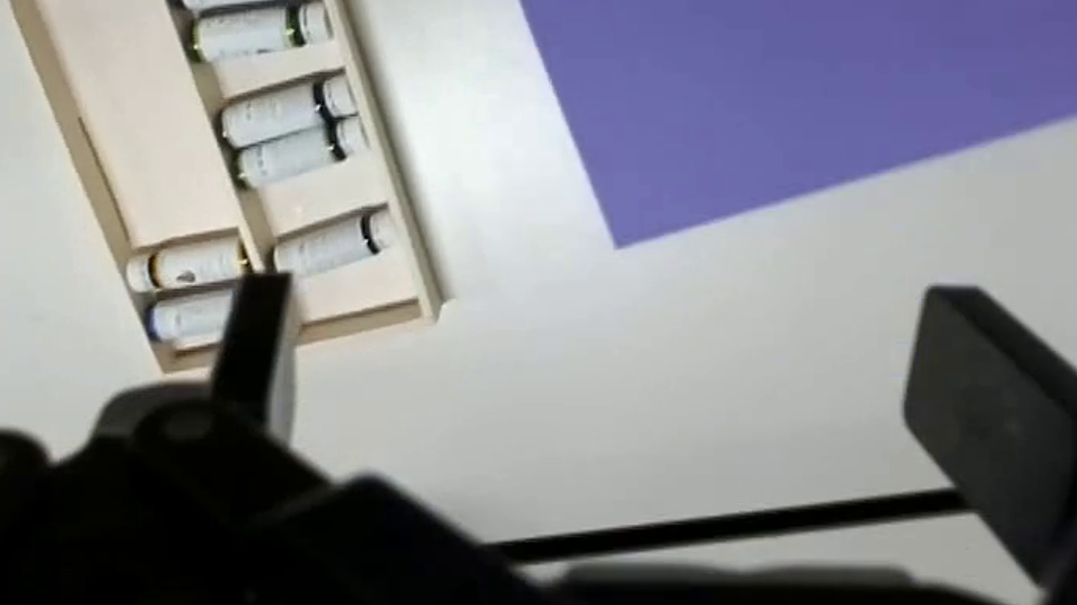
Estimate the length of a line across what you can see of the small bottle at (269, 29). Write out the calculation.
Actual size ≈ 7.8 cm
Endpoints: (191, 40), (329, 21)
Size in the image = √((329 − 191)² + (40 − 21)²) = 139 px
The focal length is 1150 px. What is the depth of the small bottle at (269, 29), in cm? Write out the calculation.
Depth = focal length × actual size ÷ size in the image = 1150 × 7.8 ÷ 139 = 64.5 cm
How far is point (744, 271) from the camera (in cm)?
64.4
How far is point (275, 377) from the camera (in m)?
0.13
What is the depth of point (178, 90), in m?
0.66
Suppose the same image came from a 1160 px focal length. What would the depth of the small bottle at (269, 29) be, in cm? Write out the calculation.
Depth = focal length × actual size ÷ size in the image = 1160 × 7.8 ÷ 139 = 65.1 cm
